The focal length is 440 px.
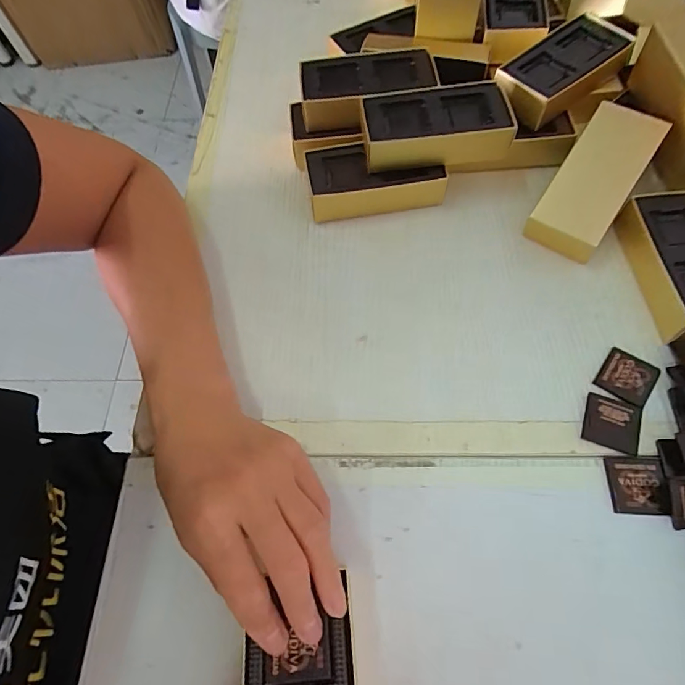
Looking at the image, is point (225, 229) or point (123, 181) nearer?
point (123, 181)

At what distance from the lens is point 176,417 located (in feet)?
0.860

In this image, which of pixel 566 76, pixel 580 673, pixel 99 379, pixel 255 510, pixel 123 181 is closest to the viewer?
pixel 255 510

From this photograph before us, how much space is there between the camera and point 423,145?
13.52 inches

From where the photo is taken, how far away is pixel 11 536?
23.8cm

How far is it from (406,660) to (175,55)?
2.607 metres

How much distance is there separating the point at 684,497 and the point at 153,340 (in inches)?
13.34

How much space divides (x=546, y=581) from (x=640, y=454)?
10.3 centimetres

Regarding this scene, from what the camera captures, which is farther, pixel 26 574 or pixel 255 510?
pixel 26 574

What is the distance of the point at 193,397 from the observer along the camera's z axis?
0.274 m

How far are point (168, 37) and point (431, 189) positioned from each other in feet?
7.441

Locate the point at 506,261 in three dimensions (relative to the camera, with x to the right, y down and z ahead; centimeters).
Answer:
(13.5, -6.7, 36.5)

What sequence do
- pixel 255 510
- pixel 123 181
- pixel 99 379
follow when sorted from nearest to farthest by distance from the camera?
pixel 255 510 < pixel 123 181 < pixel 99 379

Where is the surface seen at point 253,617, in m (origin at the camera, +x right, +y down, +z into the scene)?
(-0.042, 0.130, 0.210)

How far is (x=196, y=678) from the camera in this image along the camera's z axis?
24.4 cm

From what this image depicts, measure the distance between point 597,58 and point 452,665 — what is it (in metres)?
0.463

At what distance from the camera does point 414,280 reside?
0.359m

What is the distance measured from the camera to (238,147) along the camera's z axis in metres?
0.450

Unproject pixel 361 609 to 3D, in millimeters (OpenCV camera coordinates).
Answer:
(11, 155, 257)

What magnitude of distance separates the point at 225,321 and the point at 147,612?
193mm

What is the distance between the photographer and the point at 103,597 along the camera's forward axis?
26.7cm

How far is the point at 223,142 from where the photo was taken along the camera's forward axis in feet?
1.495

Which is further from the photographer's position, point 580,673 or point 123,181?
point 123,181
